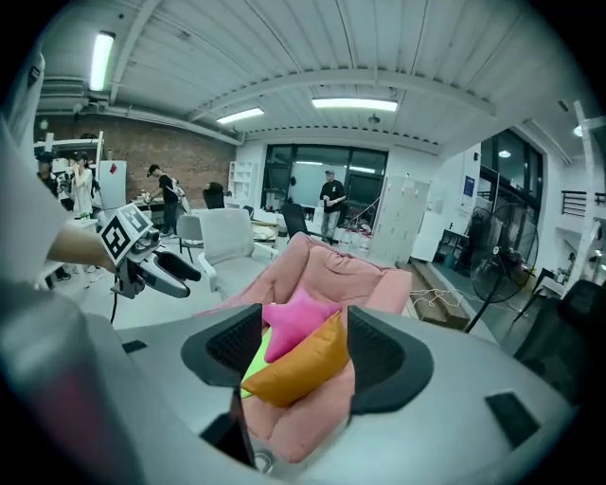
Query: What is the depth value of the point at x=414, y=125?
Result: About 1.90 meters.
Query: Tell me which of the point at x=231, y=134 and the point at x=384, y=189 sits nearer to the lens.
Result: The point at x=384, y=189.
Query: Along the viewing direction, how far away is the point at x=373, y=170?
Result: About 3.18 meters.
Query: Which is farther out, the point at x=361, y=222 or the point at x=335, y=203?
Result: The point at x=361, y=222.
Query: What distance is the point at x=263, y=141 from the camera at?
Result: About 3.72 meters.
